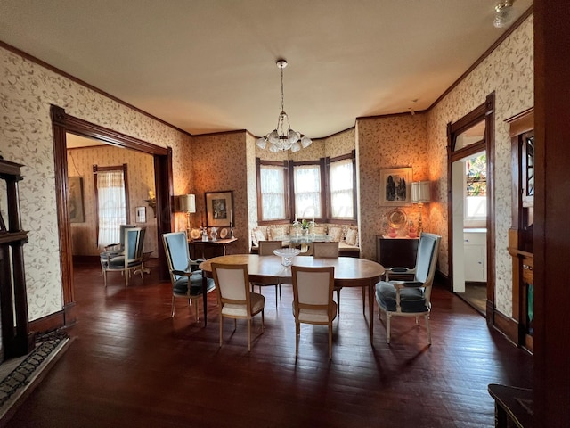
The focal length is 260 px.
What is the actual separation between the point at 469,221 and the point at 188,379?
5343mm

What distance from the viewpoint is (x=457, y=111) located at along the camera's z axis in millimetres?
3682

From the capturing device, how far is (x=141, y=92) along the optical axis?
12.1 feet

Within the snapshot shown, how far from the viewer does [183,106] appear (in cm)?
423

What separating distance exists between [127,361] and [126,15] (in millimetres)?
3061

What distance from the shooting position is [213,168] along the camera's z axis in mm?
5746

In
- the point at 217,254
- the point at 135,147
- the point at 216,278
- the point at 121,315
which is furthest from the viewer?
the point at 217,254

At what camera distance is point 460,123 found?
11.9ft

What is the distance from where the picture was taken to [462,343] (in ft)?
8.46

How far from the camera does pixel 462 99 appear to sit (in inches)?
139

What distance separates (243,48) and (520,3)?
2492 millimetres

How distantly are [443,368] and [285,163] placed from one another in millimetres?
5259

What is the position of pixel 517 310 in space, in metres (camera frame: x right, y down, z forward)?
(2.27, 0.94, 2.54)

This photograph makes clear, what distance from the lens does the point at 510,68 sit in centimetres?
258

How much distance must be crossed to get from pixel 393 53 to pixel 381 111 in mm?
1859

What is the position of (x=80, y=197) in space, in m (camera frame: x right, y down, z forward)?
(-5.39, -0.43, 6.86)

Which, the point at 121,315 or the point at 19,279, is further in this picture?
the point at 121,315

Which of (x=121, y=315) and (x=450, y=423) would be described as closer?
(x=450, y=423)

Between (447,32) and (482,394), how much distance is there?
3162 mm

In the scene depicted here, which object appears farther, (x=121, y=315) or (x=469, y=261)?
(x=469, y=261)

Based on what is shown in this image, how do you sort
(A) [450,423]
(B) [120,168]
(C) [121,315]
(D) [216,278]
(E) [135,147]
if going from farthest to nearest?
(B) [120,168]
(E) [135,147]
(C) [121,315]
(D) [216,278]
(A) [450,423]

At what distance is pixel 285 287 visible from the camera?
15.0 ft

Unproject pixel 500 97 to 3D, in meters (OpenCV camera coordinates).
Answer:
(2.30, -1.24, 2.78)
